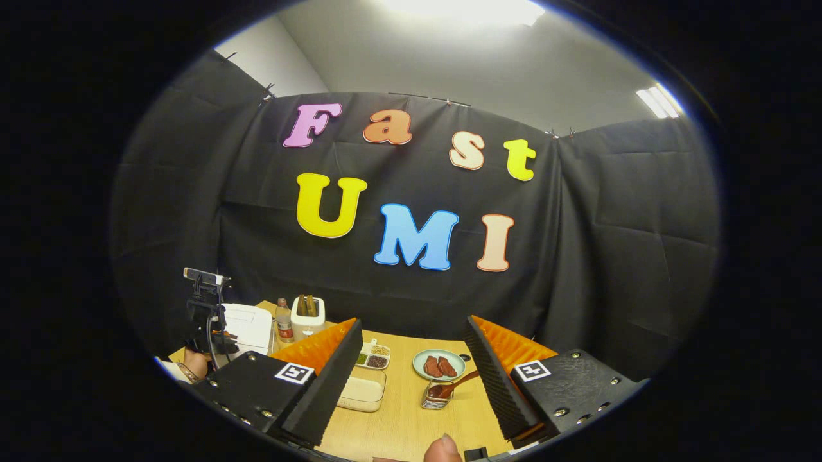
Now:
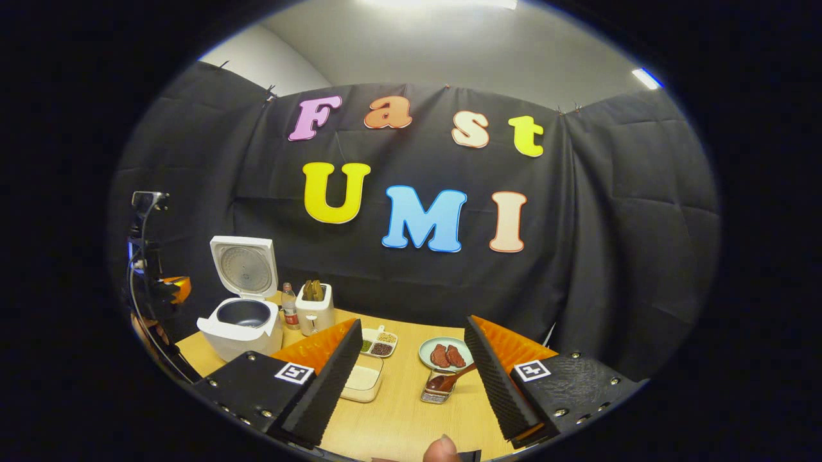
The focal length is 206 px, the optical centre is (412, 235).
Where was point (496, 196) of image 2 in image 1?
[485, 218]
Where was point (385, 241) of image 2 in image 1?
[377, 258]
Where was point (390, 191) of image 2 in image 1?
[385, 209]
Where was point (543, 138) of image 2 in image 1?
[535, 162]
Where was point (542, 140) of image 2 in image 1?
[534, 164]
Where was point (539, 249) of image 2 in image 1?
[522, 268]
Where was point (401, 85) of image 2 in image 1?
[402, 97]
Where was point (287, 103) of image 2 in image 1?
[284, 105]
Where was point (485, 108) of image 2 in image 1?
[483, 129]
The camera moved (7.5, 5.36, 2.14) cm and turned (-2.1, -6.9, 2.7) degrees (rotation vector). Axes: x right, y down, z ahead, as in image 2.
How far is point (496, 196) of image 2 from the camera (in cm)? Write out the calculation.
In image 1: (485, 218)
Lens distortion: too large to triangulate
Depth by eye ≈ 83.4 cm
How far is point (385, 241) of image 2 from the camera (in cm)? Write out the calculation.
In image 1: (377, 258)
Lens distortion: small
With the camera's turn undone = (377, 258) rotated by (2.1, 6.9, -2.7) degrees = (403, 251)
Disparity in x = 403 - 385 = 18 px
Pixels from centre = 403 - 412 = -9 px
Depth = (focal length × move right - pixels from centre × move ahead) / disparity = (206 × 7.5 - (-9) × 2.14) / 18 = (1545 - (-19.26)) / 18 = 1564.26 / 18 = 86.9 cm
